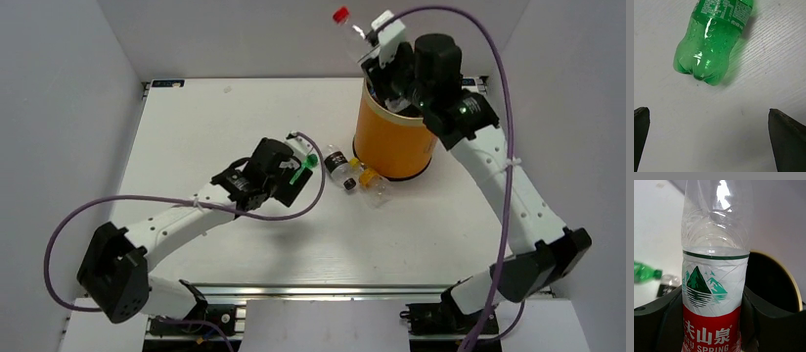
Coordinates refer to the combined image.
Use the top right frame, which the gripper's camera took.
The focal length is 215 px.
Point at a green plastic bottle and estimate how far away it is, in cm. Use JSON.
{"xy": [715, 32], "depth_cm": 22.2}
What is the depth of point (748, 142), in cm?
27.5
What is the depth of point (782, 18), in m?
0.251
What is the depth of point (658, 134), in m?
0.315
